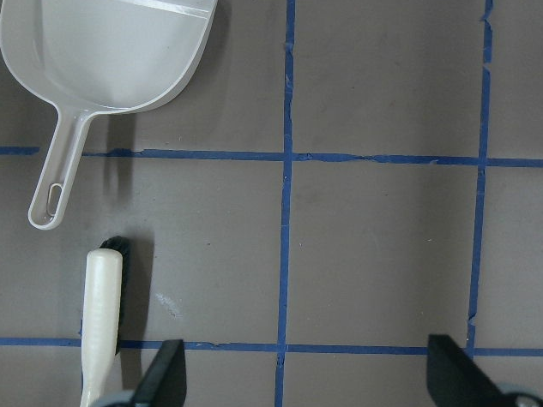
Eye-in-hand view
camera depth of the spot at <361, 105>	46.8 centimetres
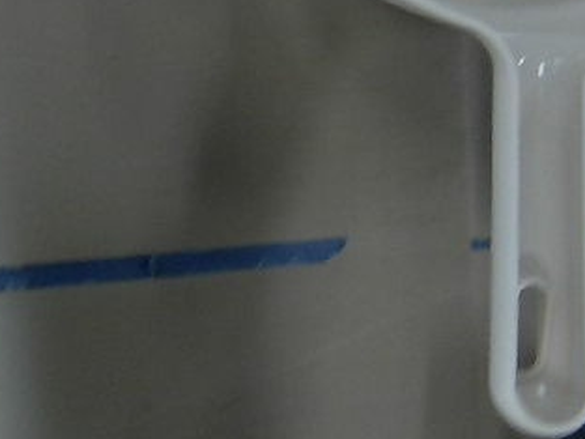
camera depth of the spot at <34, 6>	31.3 centimetres
